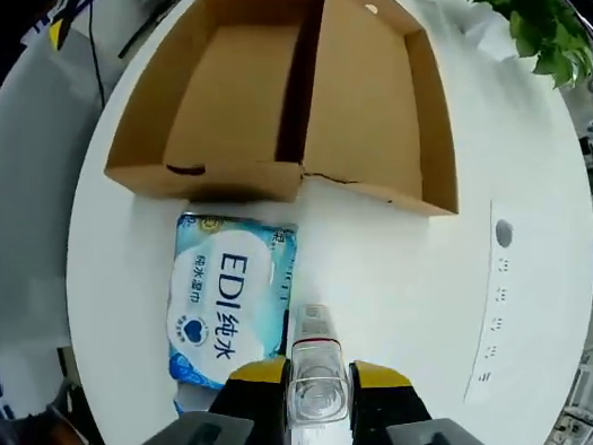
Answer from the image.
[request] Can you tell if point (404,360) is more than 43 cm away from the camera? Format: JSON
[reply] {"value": false}
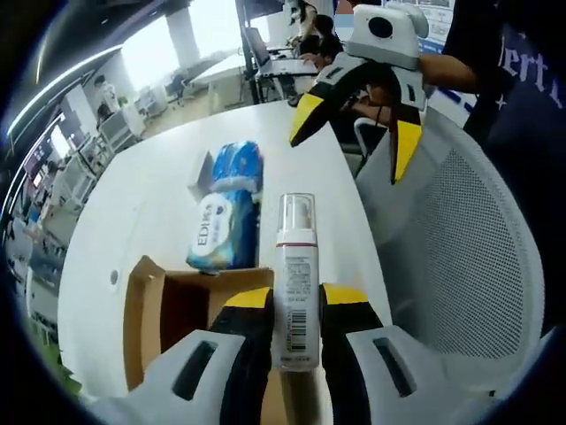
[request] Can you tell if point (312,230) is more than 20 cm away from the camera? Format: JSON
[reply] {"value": false}
